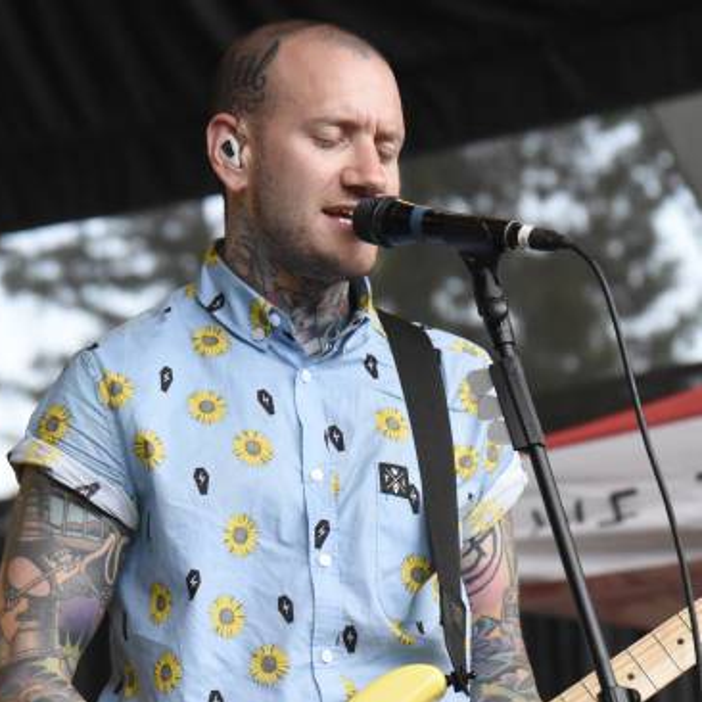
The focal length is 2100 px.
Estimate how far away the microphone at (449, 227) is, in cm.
238.1
